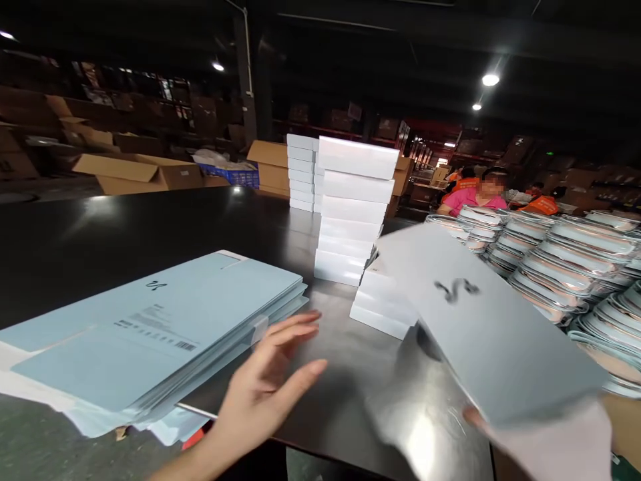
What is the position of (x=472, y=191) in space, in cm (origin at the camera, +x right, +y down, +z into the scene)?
(100.1, -44.5, 120.6)

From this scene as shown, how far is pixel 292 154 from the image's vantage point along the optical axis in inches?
45.84

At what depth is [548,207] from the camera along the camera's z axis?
87.25 inches

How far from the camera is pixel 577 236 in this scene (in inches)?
11.94

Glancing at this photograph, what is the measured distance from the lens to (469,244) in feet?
1.970

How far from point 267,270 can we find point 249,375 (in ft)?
1.097

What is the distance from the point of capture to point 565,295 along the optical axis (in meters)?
0.330

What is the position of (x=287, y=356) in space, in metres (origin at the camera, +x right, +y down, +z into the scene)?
(-0.035, 0.176, 0.268)

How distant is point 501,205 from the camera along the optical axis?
1.111m

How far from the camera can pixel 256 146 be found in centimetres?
228.8

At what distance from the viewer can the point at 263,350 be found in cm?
21.9

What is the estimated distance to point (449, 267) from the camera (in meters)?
0.137

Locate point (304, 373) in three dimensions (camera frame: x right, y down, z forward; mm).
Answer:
(-12, 157, 201)
